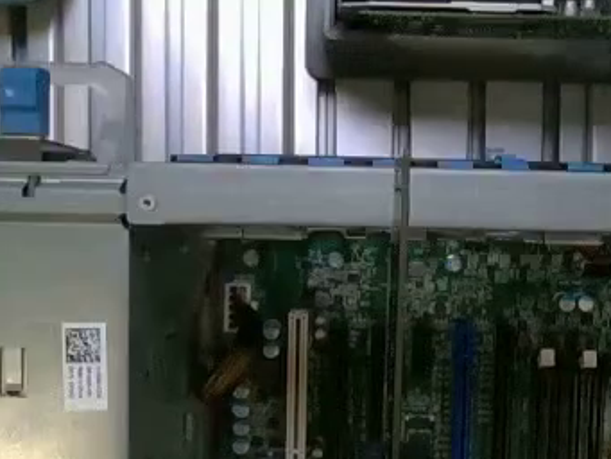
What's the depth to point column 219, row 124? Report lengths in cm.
37.1 cm
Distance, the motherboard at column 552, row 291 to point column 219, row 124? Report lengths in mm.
190 mm
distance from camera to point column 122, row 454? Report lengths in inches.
8.1 in
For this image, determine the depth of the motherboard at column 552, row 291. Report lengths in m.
0.348 m
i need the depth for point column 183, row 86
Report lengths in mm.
371 mm
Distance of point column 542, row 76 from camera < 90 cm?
yes
